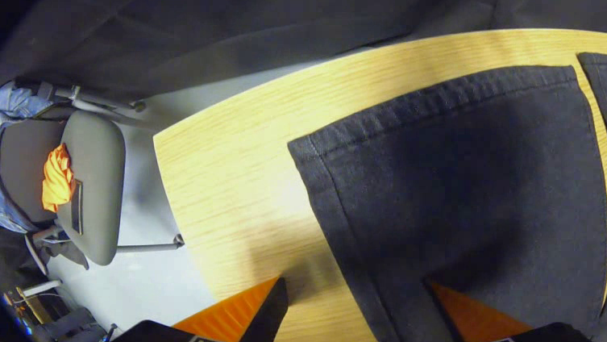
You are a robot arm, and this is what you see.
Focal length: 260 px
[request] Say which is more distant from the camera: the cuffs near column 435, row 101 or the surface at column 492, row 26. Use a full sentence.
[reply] Comparing the surface at column 492, row 26 and the cuffs near column 435, row 101, the more distant object is the surface at column 492, row 26.
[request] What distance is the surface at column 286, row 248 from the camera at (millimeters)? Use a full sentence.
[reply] The camera sees the surface at column 286, row 248 at a depth of 145 mm.
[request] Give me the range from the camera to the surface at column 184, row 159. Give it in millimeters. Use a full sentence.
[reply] Along the camera's viewing axis, the surface at column 184, row 159 is 159 mm out.
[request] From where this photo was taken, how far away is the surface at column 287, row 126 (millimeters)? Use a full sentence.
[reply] The z-distance from the camera to the surface at column 287, row 126 is 144 mm.
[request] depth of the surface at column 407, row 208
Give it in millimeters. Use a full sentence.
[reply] From where the picture was taken, the surface at column 407, row 208 is about 128 mm away.
